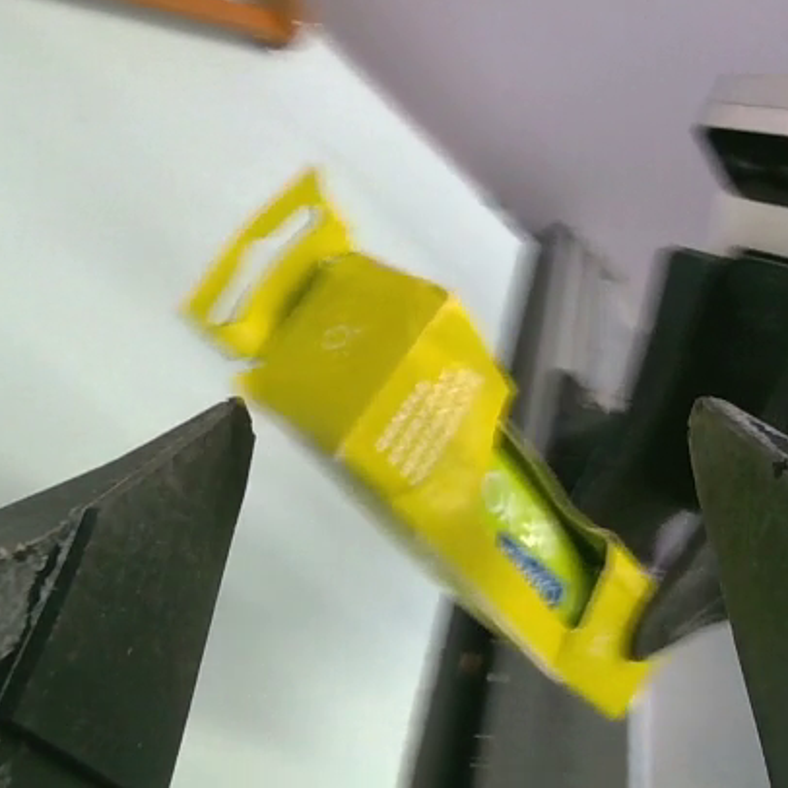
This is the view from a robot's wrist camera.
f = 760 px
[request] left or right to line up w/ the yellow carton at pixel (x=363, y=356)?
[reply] Left
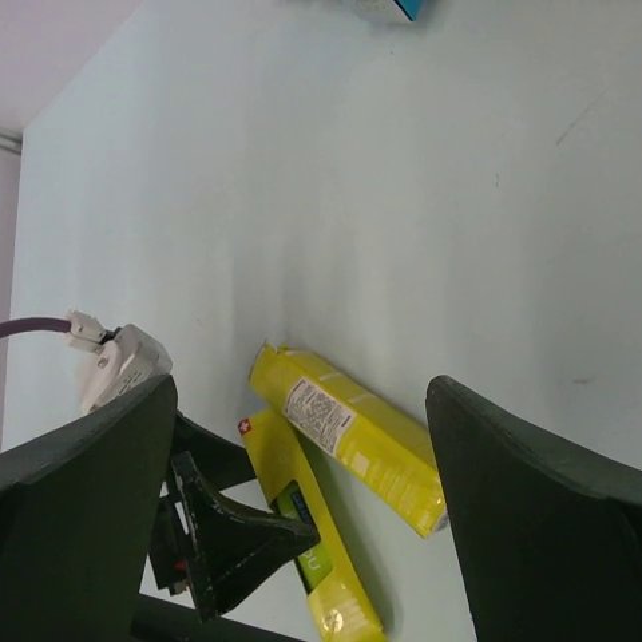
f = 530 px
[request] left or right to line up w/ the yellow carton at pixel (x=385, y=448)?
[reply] Right
